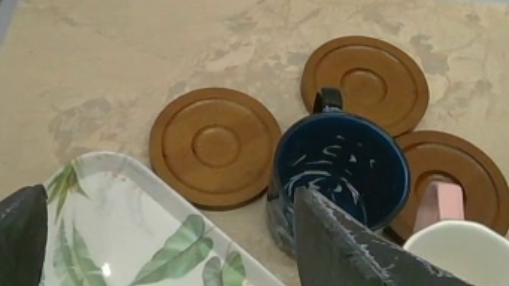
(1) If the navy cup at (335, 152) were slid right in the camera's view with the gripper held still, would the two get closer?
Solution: No
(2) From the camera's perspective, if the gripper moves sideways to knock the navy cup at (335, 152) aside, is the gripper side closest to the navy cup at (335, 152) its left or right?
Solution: Right
